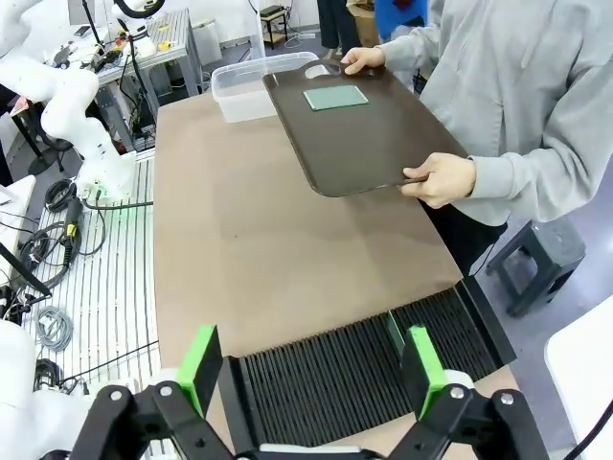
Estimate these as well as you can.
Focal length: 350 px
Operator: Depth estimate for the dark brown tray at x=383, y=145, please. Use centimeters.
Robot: 57.3 cm
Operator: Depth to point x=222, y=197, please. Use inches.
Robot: 30.7 in
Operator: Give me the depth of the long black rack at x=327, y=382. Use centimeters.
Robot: 51.7 cm
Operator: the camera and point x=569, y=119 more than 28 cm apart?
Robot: yep
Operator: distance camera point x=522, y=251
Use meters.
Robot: 1.627 m
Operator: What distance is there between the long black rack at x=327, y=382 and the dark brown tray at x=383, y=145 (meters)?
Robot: 0.410 m
